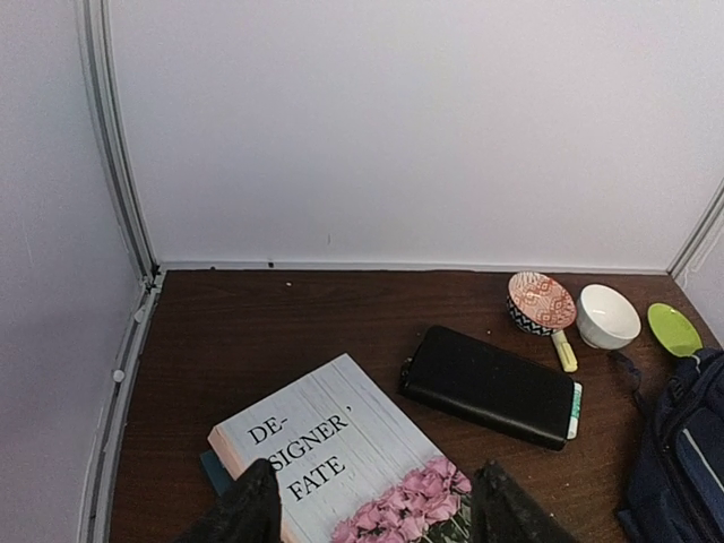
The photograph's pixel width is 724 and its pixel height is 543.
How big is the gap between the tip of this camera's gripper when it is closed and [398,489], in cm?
24.1

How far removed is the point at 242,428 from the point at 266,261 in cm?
33.8

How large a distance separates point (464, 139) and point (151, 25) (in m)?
0.45

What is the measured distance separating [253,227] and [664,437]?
0.67m

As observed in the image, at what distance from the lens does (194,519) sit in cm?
30.9

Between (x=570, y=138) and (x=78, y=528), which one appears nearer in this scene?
(x=78, y=528)

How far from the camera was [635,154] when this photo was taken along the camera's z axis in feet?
1.81

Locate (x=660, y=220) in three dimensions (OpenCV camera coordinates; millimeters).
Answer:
(636, -139, 667)

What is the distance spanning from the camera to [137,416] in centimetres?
37.7

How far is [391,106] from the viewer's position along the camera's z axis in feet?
1.53

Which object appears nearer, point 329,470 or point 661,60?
point 329,470

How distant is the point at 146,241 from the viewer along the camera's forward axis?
541 millimetres

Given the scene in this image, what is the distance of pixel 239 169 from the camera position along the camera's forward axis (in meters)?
0.50

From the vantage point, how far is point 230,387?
0.43m

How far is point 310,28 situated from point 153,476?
1.784ft

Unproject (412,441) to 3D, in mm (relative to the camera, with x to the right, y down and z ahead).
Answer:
(38, 147, 331)

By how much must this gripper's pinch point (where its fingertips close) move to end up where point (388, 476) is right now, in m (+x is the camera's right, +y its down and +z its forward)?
(0.014, 0.117, 0.212)

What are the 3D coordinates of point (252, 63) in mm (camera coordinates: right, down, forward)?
(-147, -270, 401)

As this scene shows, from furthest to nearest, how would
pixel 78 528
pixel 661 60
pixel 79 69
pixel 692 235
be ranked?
pixel 692 235, pixel 661 60, pixel 79 69, pixel 78 528

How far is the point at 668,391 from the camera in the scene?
0.45 m

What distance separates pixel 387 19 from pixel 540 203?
0.39m

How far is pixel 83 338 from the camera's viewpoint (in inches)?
14.52

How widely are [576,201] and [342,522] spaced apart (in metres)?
0.62

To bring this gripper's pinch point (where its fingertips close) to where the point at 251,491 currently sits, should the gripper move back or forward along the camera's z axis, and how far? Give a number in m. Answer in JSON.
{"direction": "back", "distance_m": 0.019}

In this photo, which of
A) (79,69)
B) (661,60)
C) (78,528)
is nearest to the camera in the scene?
(78,528)

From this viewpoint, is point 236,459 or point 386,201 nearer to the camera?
point 236,459

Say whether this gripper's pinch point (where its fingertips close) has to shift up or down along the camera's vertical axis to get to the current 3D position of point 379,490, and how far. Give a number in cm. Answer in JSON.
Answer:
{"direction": "down", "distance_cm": 12.5}
